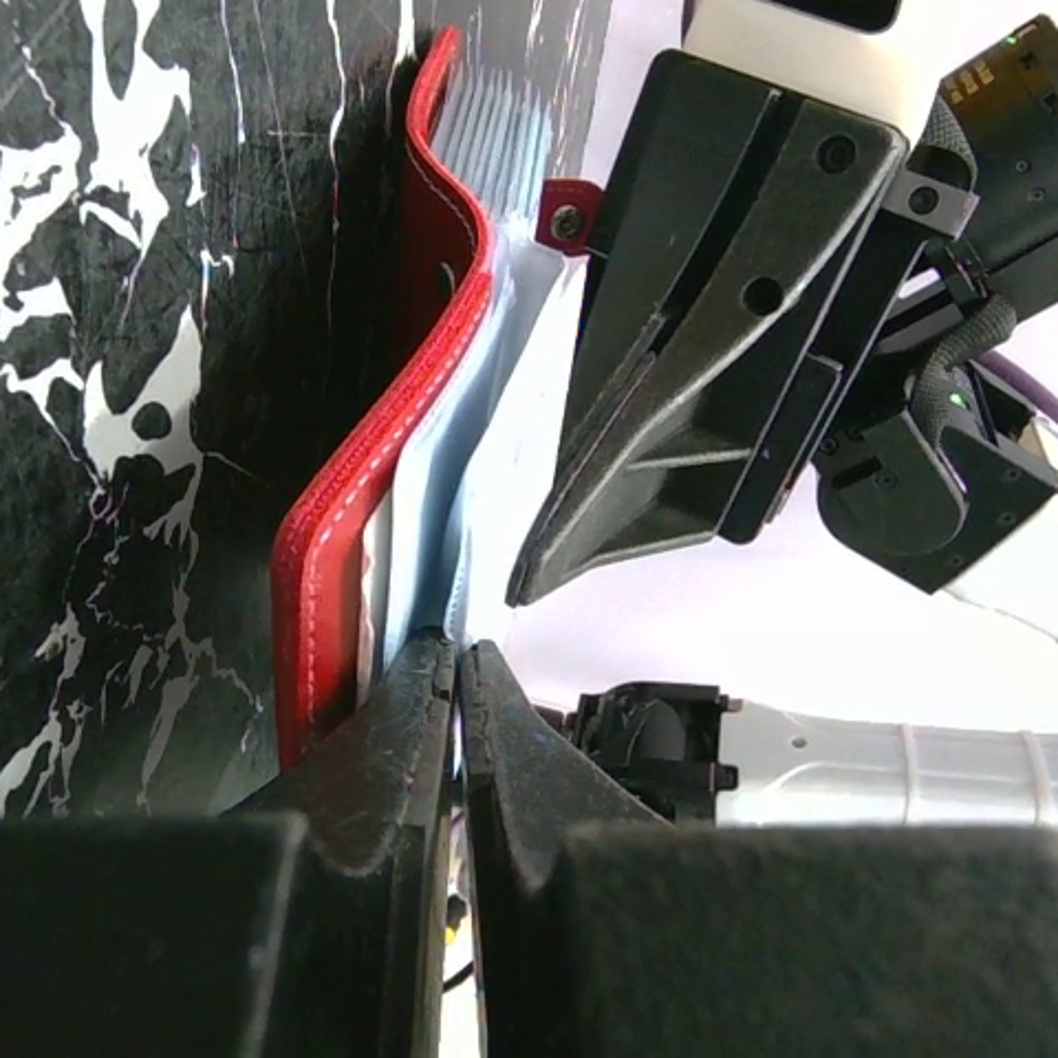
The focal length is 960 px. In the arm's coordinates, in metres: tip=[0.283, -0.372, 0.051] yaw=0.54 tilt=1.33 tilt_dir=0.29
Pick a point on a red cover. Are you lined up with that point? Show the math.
Red cover: at (360, 461)
Spot straight below the gripper: (220, 594)
Gap right in the image: about 0.004 m
Gap up in the image: about 0.046 m
Image right, in the arm's axes = (cos(yaw), sin(yaw)) = (cos(0.54), sin(0.54)) = (0.858, 0.514)
Image up, in the arm's axes = (-sin(yaw), cos(yaw)) = (-0.514, 0.858)
Move = gap right * image right + gap up * image up = 0.004 * (0.858, 0.514) + 0.046 * (-0.514, 0.858) = (-0.020, 0.042) m
Target = tip + move = (0.283, -0.372) + (-0.020, 0.042) = (0.263, -0.330) m
Distance to move = sqrt((-0.020)^2 + 0.042^2) = 0.047 m
Lined up (within 0.02 m)? 0.047 >= 0.02, so no
